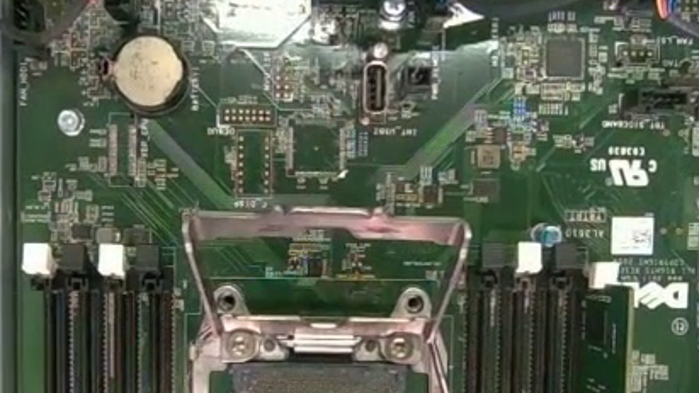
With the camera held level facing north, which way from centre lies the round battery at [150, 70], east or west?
west
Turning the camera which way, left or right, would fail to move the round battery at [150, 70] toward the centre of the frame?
right
